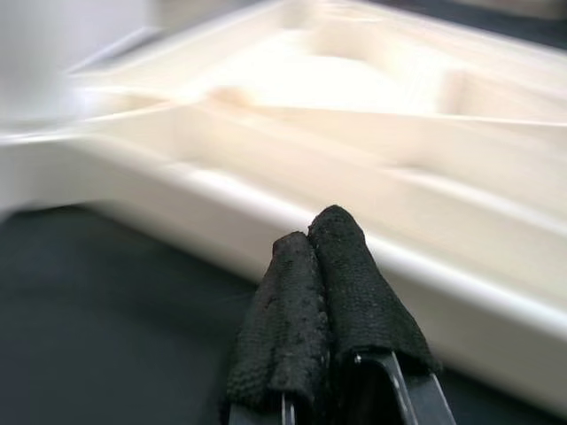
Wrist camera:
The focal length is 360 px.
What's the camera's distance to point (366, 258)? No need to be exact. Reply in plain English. In camera coordinates, point (366, 258) has a depth of 7 centimeters.
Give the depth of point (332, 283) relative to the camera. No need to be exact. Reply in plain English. The distance from the camera to point (332, 283) is 7 centimeters.
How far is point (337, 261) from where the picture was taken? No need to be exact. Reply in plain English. Point (337, 261) lies at roughly 7 centimeters from the camera.
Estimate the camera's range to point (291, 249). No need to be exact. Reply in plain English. The estimated depth of point (291, 249) from the camera is 8 centimeters.
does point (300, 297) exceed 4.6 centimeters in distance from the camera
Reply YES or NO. YES.
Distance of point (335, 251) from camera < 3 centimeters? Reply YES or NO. NO.
